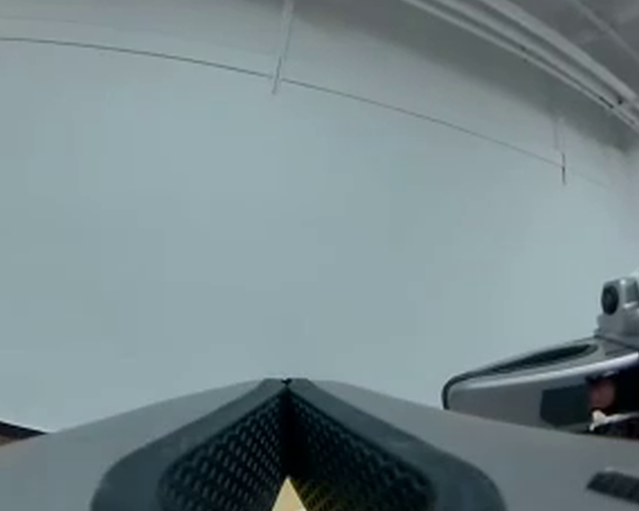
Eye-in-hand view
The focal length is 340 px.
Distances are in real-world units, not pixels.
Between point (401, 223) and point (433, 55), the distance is 4 feet.
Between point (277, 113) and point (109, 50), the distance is 3 feet.
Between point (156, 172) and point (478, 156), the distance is 7 feet.
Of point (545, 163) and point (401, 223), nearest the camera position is point (401, 223).
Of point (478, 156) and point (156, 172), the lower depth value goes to point (156, 172).
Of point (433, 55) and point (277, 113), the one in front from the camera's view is point (277, 113).
